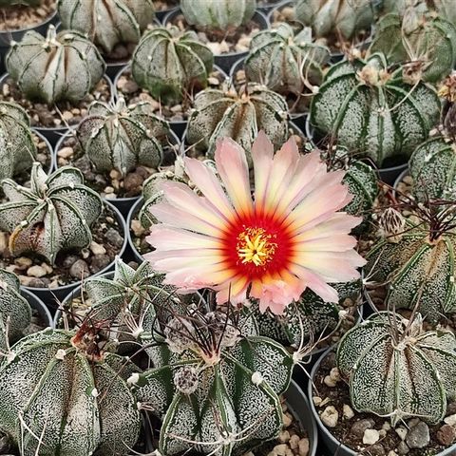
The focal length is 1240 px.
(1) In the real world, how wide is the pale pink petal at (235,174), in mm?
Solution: 11 mm
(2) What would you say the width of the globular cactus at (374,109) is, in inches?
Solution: 2.3 in
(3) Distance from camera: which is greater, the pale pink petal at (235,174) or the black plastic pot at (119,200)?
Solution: the black plastic pot
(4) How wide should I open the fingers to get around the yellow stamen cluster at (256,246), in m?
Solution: 0.015 m
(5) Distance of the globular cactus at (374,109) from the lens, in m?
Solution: 0.592 m
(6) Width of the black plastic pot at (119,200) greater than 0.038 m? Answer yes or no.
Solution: yes
